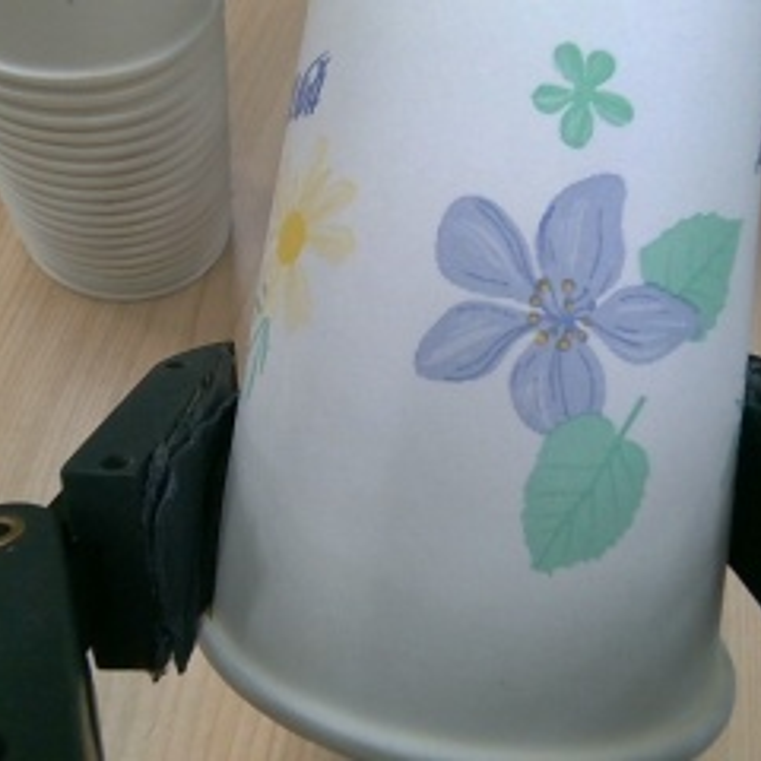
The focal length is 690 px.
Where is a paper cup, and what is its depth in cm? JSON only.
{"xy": [467, 610], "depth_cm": 6.9}
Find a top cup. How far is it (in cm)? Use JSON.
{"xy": [45, 42], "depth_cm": 14.4}
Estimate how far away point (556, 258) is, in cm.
6.7
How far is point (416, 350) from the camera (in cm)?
6.9
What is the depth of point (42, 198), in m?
0.189
